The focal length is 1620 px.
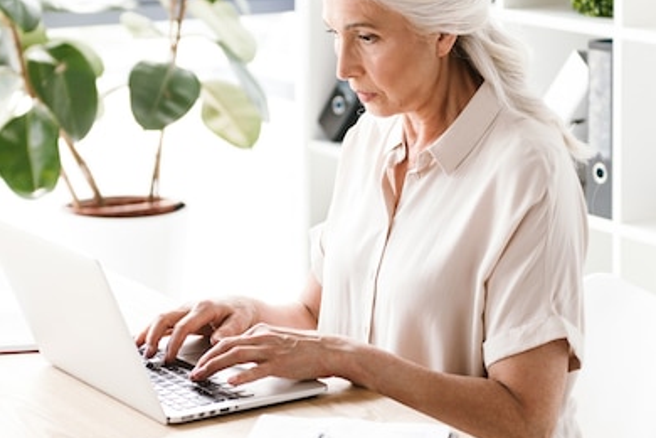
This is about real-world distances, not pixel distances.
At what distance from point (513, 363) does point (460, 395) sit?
89 mm

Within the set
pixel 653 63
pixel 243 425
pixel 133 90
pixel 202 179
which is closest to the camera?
pixel 243 425

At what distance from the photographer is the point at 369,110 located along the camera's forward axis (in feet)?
7.77

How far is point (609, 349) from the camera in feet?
7.61

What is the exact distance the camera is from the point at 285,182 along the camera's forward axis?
5283 mm

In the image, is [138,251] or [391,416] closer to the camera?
[391,416]

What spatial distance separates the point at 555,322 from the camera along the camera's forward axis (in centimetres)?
214

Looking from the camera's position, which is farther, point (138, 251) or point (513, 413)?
point (138, 251)

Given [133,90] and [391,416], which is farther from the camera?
[133,90]

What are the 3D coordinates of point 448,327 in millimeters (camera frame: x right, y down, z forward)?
(168, 151, 2272)

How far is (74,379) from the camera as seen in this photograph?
2150mm

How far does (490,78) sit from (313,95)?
5.65ft

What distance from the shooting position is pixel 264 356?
2.05m

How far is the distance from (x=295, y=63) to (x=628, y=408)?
2.87 meters

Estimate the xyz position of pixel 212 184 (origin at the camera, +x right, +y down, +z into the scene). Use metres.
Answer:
(-0.37, -0.11, 5.14)

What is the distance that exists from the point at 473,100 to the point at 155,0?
8.15 feet

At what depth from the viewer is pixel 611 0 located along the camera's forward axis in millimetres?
3257

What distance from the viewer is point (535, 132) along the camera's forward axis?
2263 mm

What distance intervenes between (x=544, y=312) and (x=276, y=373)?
0.37 metres

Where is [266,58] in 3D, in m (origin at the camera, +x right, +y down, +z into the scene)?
(-0.19, -0.50, 5.03)

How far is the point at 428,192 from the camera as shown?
7.71 ft

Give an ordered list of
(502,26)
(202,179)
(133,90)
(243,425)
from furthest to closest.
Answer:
(202,179)
(133,90)
(502,26)
(243,425)

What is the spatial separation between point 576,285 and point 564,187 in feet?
0.44
